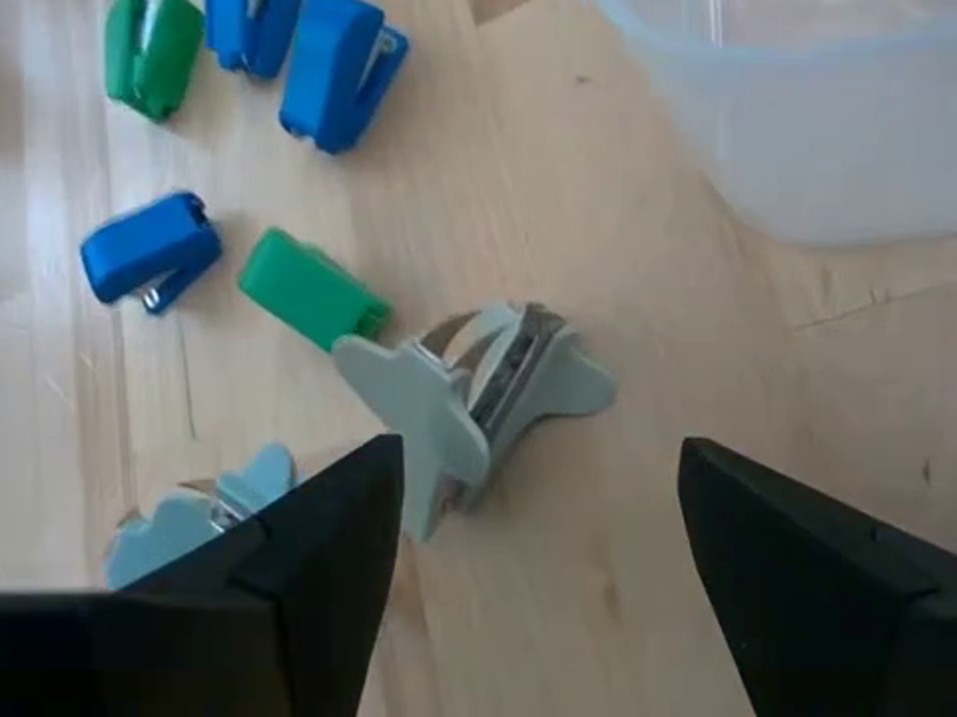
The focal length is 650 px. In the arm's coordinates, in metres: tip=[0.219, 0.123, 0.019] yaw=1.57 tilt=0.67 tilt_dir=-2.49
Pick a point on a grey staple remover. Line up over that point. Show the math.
Grey staple remover: pixel (477, 395)
Spot straight below the gripper: (608, 467)
Error right in the image ≈ -0.024 m
Error up in the image ≈ 0.015 m
Image right, in the arm's axes = (cos(yaw), sin(yaw)) = (cos(1.57), sin(1.57)) = (0.001, 1.000)
Image up, in the arm's axes = (-sin(yaw), cos(yaw)) = (-1.000, 0.001)
Move = error right * image right + error up * image up = -0.024 * (0.001, 1.000) + 0.015 * (-1.000, 0.001) = (-0.015, -0.024) m
Target = tip + move = (0.219, 0.123) + (-0.015, -0.024) = (0.204, 0.099) m
Distance to move = sqrt((-0.015)^2 + (-0.024)^2) = 0.028 m
Lined up already (within 0.02 m)? 0.028 >= 0.02, so no
